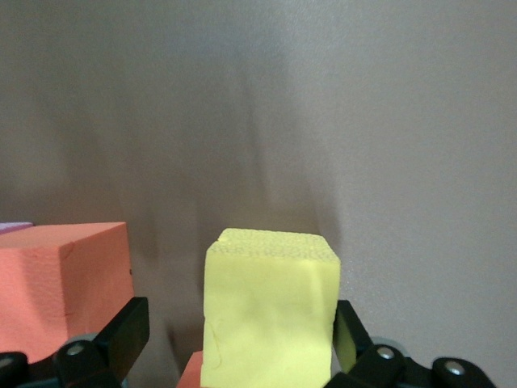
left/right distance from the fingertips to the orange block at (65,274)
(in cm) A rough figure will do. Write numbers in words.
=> left: eight centimetres
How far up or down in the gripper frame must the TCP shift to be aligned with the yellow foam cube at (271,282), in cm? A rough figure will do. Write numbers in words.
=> up: three centimetres
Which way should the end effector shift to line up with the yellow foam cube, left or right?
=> right
